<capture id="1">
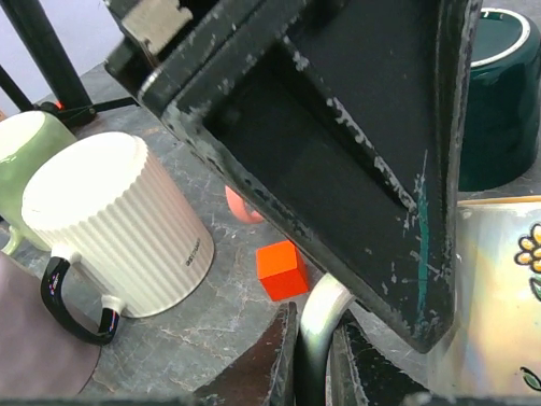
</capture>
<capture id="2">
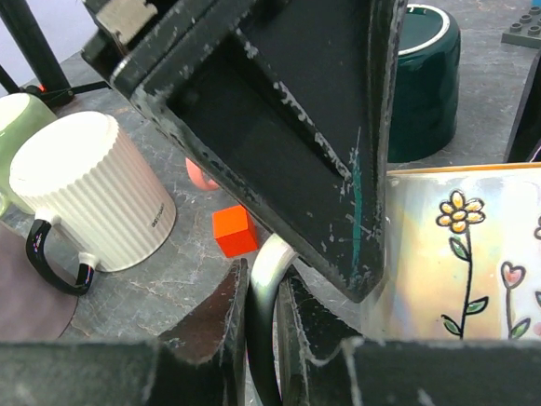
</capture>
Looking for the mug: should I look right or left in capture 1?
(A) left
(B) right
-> (A) left
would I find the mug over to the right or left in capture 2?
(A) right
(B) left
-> (B) left
